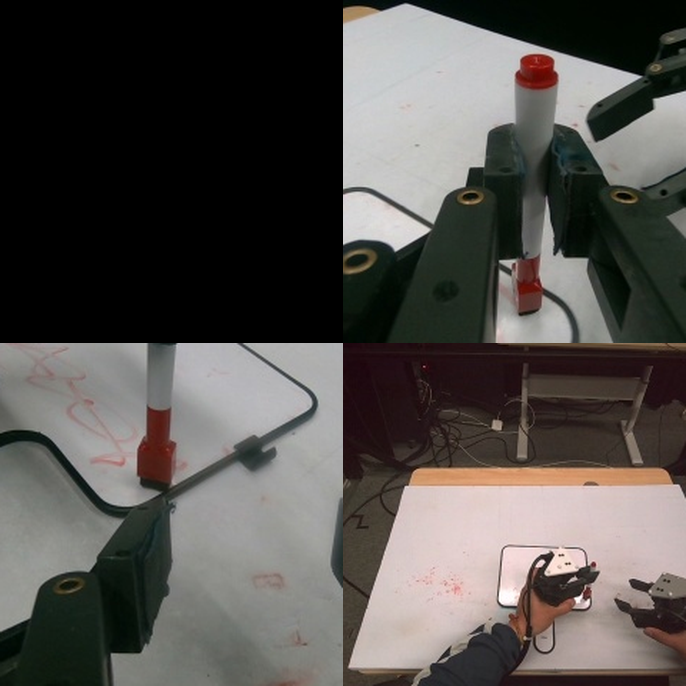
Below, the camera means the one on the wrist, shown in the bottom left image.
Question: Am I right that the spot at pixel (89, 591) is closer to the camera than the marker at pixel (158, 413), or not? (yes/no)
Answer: Yes.

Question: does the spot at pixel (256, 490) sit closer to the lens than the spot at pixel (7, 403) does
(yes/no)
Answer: Yes.

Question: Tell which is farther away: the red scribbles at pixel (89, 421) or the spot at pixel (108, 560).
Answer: red scribbles at pixel (89, 421)

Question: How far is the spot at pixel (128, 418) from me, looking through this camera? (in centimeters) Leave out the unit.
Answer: 20.3

